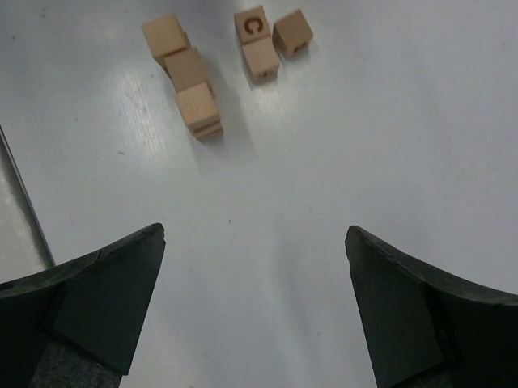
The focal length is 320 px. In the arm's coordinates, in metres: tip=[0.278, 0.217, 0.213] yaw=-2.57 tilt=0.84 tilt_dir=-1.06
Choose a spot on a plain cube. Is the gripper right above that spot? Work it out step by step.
Plain cube: pixel (164, 35)
Going straight down, the gripper lands at: (251, 201)
Gap right in the picture: about -0.073 m
Gap up in the picture: about 0.144 m
Picture right, in the arm's axes = (cos(yaw), sin(yaw)) = (cos(-2.57), sin(-2.57)) = (-0.841, -0.541)
Picture up, in the arm's axes = (-sin(yaw), cos(yaw)) = (0.541, -0.841)
Move = gap right * picture right + gap up * picture up = -0.073 * (-0.841, -0.541) + 0.144 * (0.541, -0.841) = (0.139, -0.082) m
Goal = tip + move = (0.278, 0.217) + (0.139, -0.082) = (0.417, 0.135) m
Length of the move = sqrt(0.139^2 + (-0.082)^2) = 0.161 m
Lined up (within 0.02 m)? 0.161 >= 0.02, so no
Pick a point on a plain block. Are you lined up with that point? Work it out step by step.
Plain block: pixel (197, 105)
Going straight down, the gripper lands at: (251, 201)
Gap right in the picture: about -0.046 m
Gap up in the picture: about 0.087 m
Picture right, in the arm's axes = (cos(yaw), sin(yaw)) = (cos(-2.57), sin(-2.57)) = (-0.841, -0.541)
Picture up, in the arm's axes = (-sin(yaw), cos(yaw)) = (0.541, -0.841)
Move = gap right * picture right + gap up * picture up = -0.046 * (-0.841, -0.541) + 0.087 * (0.541, -0.841) = (0.086, -0.048) m
Goal = tip + move = (0.278, 0.217) + (0.086, -0.048) = (0.364, 0.169) m
Length of the move = sqrt(0.086^2 + (-0.048)^2) = 0.098 m
Lined up (within 0.02 m)? 0.098 >= 0.02, so no
